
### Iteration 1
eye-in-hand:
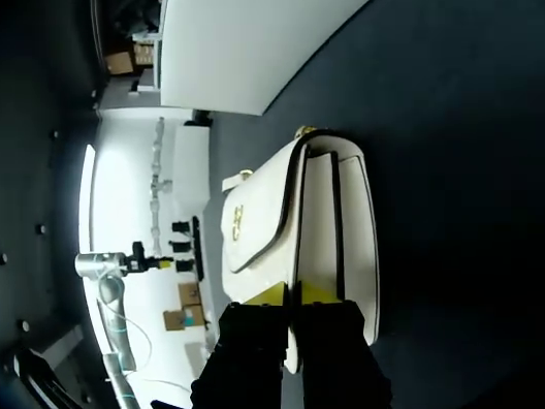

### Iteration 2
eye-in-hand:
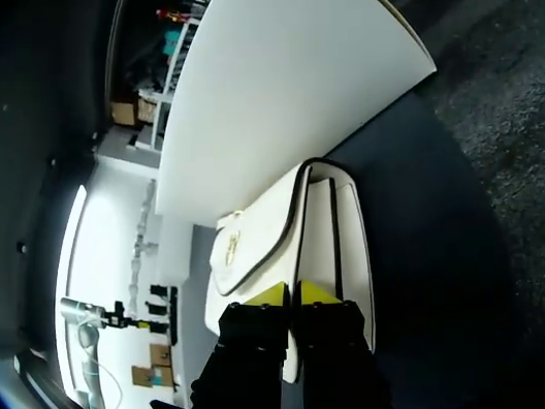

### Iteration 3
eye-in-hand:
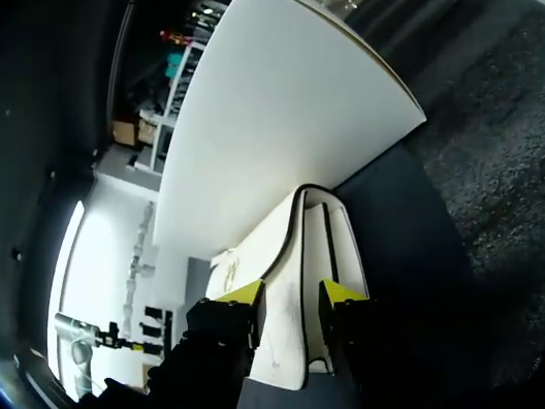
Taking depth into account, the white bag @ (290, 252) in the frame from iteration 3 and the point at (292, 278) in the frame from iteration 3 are 0.02 m apart.
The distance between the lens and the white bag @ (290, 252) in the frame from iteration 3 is 0.13 m.
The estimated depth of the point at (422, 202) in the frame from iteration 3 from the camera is 0.11 m.
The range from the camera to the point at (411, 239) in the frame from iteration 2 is 0.11 m.
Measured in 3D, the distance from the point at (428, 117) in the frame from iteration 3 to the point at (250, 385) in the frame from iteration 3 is 0.35 m.
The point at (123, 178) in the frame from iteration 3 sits 3.15 m from the camera.
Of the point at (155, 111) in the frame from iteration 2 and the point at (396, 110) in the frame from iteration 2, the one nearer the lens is the point at (396, 110) in the frame from iteration 2.
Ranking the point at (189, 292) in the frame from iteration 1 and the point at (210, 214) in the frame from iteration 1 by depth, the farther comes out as the point at (189, 292) in the frame from iteration 1.
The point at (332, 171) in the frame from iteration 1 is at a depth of 0.13 m.
